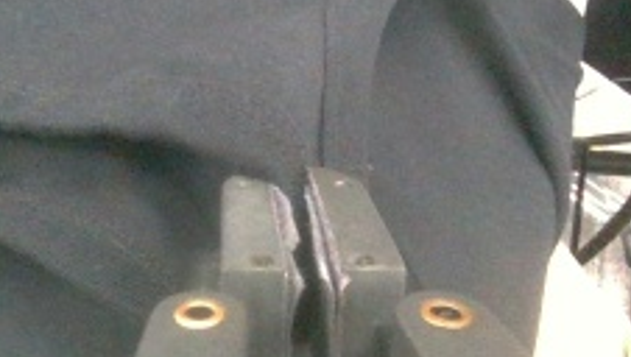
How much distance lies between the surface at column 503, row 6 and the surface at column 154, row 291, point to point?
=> Somewhere around 19.2cm.
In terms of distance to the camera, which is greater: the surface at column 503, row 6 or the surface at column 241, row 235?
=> Looks like the surface at column 503, row 6.
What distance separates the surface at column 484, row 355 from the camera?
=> Estimated at 6.7cm.
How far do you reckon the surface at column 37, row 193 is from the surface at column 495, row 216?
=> Roughly 15.0cm.
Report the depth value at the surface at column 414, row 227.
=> I'd estimate 19.5cm.
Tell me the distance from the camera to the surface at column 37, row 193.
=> Depth: 14.0cm.
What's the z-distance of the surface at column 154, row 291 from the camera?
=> Maybe 13.1cm.
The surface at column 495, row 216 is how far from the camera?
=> It's about 21.7cm away.
